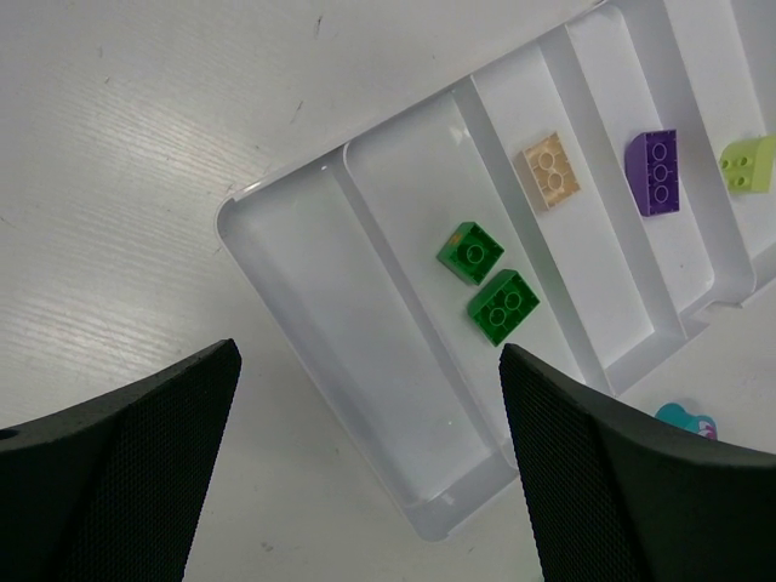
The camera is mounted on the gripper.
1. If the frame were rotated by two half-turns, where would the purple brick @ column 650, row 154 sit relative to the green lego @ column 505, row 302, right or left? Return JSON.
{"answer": "right"}
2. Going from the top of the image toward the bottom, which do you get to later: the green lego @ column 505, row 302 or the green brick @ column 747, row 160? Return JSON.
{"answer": "the green lego"}
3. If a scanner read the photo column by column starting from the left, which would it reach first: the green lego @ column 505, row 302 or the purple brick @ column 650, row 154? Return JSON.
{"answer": "the green lego"}
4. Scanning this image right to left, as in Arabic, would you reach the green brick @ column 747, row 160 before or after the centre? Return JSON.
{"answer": "before"}
